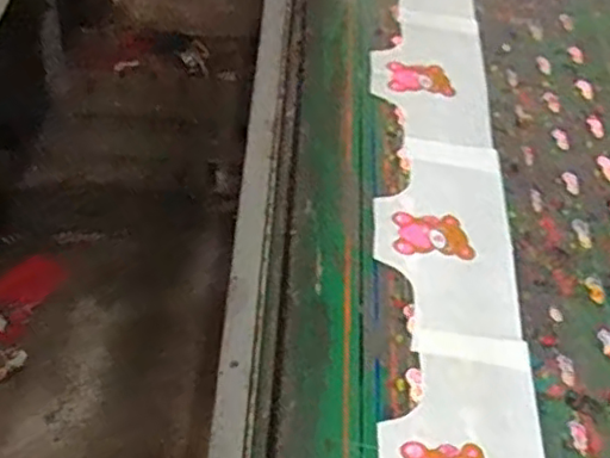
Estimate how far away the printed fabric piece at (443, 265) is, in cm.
80.2
